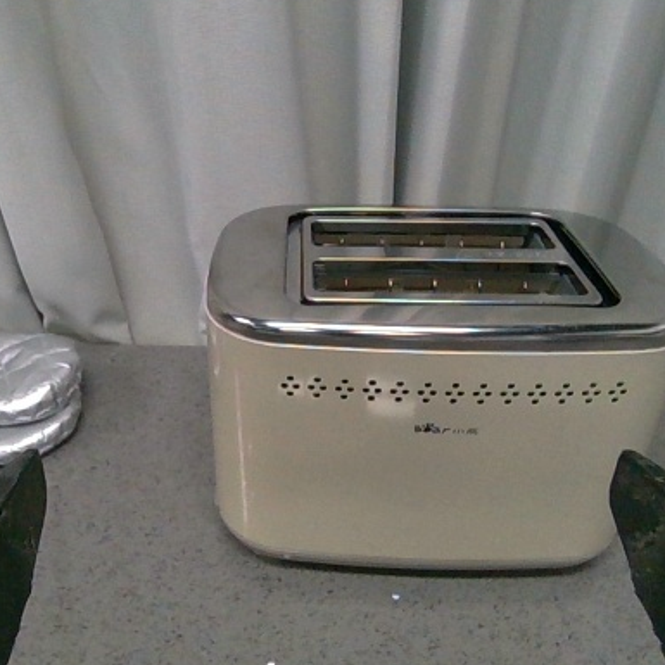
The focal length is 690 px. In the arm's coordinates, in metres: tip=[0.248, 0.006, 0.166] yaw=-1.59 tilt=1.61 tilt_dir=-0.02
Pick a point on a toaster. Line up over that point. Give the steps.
Toaster: at (436, 379)
Spot straight below the gripper: below the image
Offset right in the image: about 0.072 m
Offset up in the image: about 0.197 m
Image right, in the arm's axes = (cos(yaw), sin(yaw)) = (cos(-1.59), sin(-1.59)) = (-0.019, -1.000)
Image up, in the arm's axes = (-sin(yaw), cos(yaw)) = (1.000, -0.019)
Move = offset right * image right + offset up * image up = 0.072 * (-0.019, -1.000) + 0.197 * (1.000, -0.019) = (0.196, -0.076) m
New position = tip + move = (0.248, 0.006) + (0.196, -0.076) = (0.444, -0.070) m
Distance to move = sqrt(0.196^2 + (-0.076)^2) = 0.210 m
Already lined up (within 0.02 m)? 0.210 >= 0.02, so no
